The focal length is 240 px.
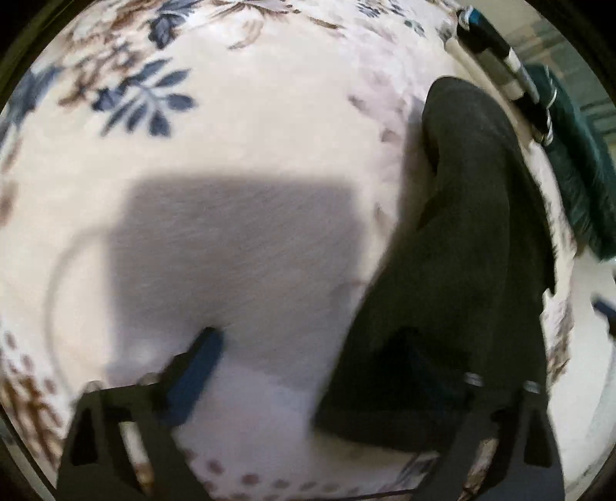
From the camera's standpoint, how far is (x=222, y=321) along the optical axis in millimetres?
105

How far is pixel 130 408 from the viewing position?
0.159 feet

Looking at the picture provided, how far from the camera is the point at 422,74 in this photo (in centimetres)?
17.0

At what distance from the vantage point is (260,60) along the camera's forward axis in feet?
0.364

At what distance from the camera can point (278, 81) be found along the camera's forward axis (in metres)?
0.116

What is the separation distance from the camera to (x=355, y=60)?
0.449 feet

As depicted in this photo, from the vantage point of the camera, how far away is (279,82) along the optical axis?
0.116 m

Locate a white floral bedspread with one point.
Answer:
[250, 135]
